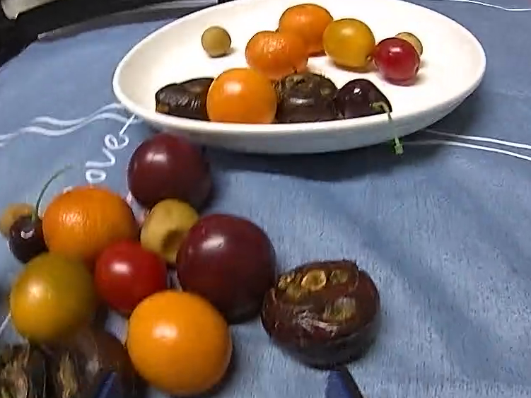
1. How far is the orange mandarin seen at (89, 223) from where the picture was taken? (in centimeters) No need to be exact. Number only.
18
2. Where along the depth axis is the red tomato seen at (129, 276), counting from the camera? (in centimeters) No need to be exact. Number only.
16
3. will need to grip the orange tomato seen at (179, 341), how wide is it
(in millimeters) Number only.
35
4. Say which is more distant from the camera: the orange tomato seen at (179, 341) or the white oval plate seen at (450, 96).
white oval plate
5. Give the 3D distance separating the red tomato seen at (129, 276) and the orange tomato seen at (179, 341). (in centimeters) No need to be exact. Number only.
4
